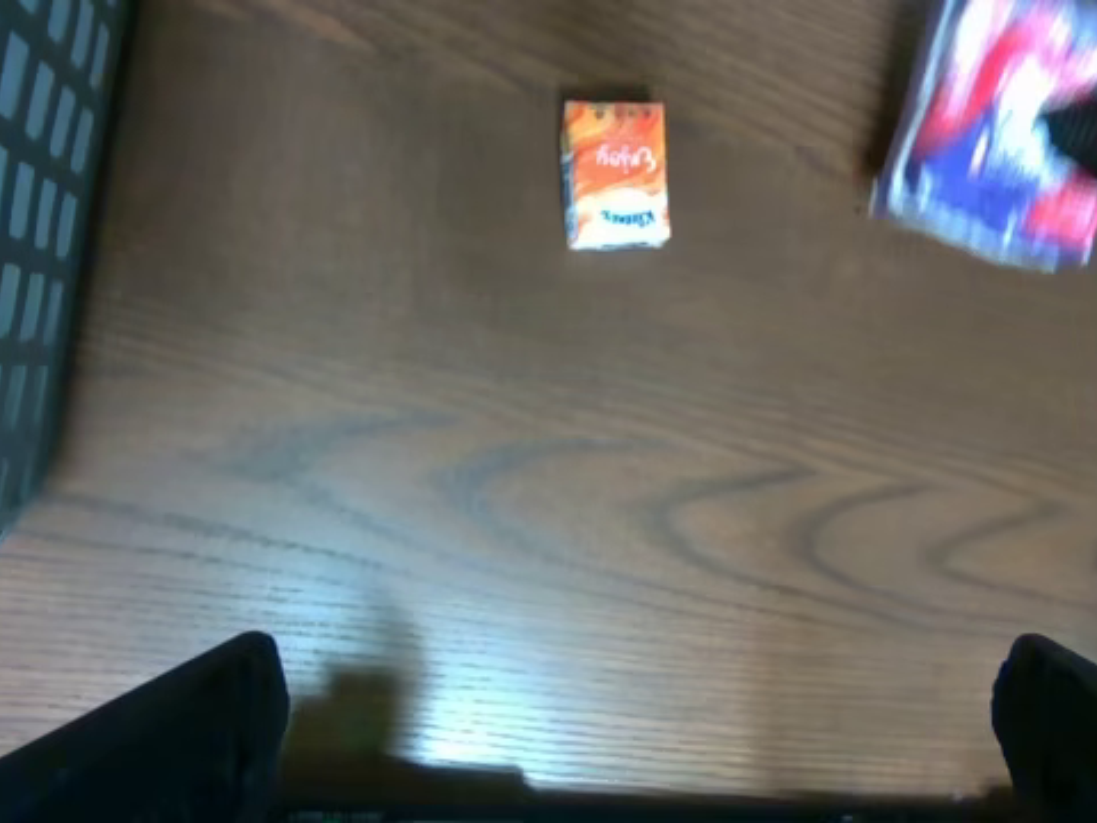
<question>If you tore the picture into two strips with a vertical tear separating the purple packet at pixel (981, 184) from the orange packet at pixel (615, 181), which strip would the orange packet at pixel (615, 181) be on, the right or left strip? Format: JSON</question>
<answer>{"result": "left"}</answer>
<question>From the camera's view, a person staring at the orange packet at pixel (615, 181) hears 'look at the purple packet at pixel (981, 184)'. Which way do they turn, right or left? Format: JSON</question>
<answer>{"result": "right"}</answer>
